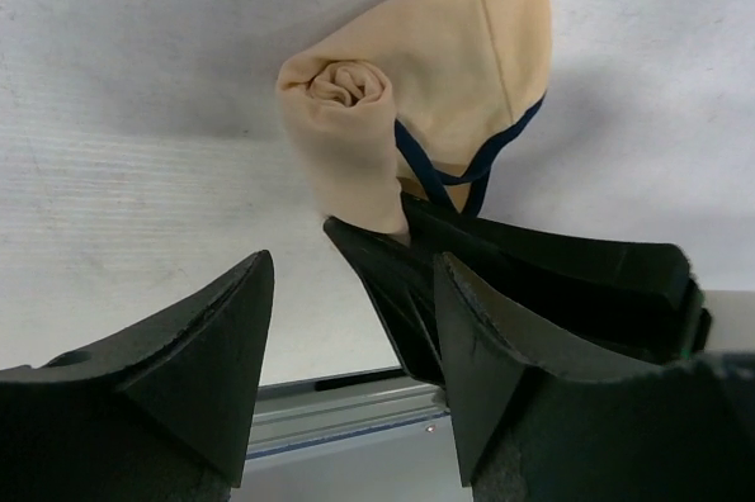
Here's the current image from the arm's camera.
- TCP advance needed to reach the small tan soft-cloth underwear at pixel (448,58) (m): 0.069
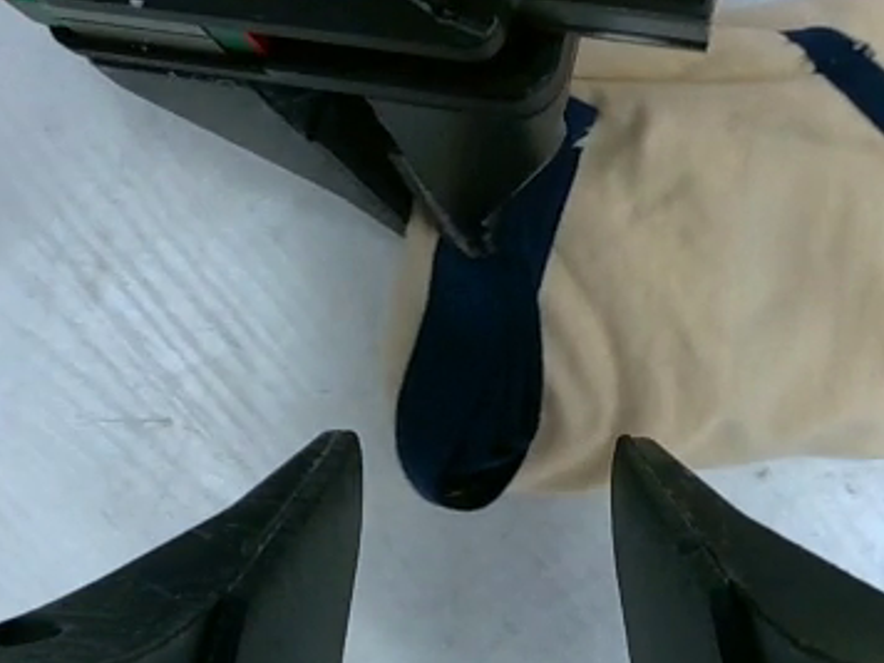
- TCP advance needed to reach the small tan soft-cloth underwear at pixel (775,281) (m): 0.048
